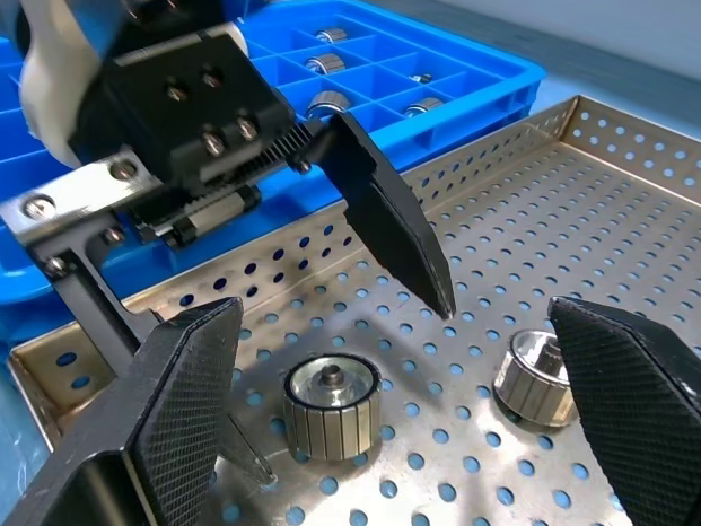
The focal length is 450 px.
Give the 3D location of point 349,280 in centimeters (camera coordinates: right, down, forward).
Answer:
(-0.1, 0.9, 23.1)

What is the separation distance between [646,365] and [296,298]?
0.165 meters

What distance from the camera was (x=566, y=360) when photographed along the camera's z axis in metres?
0.096

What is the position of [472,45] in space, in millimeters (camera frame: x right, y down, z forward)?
(100, -179, 367)

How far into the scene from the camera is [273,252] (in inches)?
7.67

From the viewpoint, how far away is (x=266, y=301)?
212mm

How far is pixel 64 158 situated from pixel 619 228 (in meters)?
0.314

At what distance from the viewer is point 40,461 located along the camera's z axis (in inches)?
5.83

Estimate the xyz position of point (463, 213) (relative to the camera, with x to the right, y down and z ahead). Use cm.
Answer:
(7.2, -3.1, 28.8)

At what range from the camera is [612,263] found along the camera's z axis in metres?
0.272

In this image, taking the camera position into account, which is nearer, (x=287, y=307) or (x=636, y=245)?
(x=287, y=307)

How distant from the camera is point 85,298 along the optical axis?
0.345 feet

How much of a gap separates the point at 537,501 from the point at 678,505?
117 millimetres

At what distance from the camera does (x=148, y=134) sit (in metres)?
0.101

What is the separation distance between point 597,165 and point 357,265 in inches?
9.77

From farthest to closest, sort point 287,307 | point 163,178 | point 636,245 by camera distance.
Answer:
point 636,245 > point 287,307 > point 163,178

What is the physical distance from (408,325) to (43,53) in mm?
172

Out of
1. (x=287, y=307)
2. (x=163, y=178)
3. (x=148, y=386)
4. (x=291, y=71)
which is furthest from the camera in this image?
(x=291, y=71)

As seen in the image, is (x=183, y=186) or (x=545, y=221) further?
(x=545, y=221)

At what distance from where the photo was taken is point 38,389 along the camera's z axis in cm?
14.3

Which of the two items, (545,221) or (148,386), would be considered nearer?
(148,386)

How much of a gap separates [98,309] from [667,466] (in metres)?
0.116

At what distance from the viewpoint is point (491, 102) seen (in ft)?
0.931
